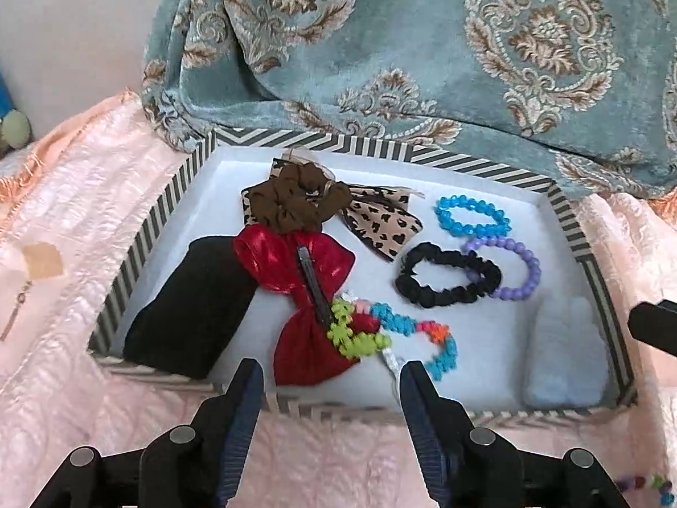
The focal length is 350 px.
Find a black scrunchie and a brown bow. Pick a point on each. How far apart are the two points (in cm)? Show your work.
Black scrunchie: pixel (418, 293), depth ≈ 22.0 cm
Brown bow: pixel (300, 195), depth ≈ 23.3 cm
Difference in the image plane ≈ 10.1 cm
Depth difference = 23.3 − 22.0 = 1.3 cm
Straight-line distance = √(difference in the image plane² + depth difference²) = √(10.1² + 1.3²) = 10.2 cm
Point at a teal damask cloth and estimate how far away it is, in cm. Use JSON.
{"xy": [557, 46], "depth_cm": 27.0}
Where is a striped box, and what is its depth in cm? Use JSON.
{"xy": [221, 136], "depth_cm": 28.7}
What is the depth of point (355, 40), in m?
0.311
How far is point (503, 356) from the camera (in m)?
0.203
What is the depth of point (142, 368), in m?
0.149
